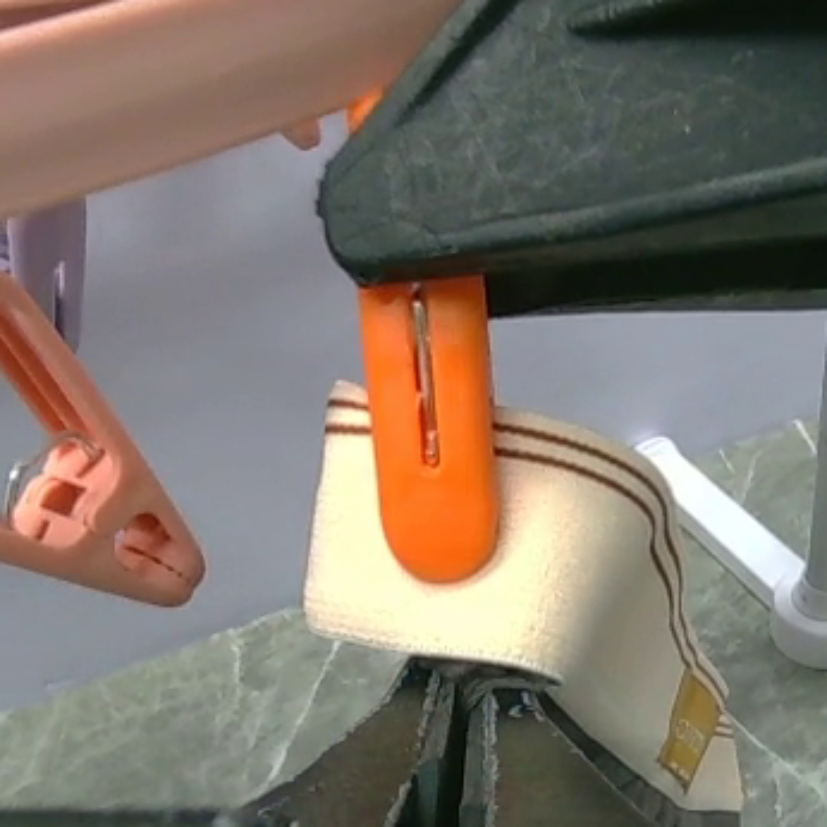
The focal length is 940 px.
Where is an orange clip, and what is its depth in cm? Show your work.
Location: (424, 331)
Endpoints: (373, 436), (490, 427)
Apparent size = sqrt((490 - 373)**2 + (436 - 427)**2) = 117 px
True size ~ 1.4 cm
Depth = focal length * true size / apparent size = 940 * 1.4 / 117 = 11.2 cm
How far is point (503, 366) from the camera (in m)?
0.587
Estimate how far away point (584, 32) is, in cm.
9.7
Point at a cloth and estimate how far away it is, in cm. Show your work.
Location: (577, 605)
Endpoints: (502, 670), (626, 450)
Apparent size = sqrt((626 - 502)**2 + (670 - 450)**2) = 253 px
True size ~ 3.4 cm
Depth = focal length * true size / apparent size = 940 * 3.4 / 253 = 12.6 cm
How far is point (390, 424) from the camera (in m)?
0.113
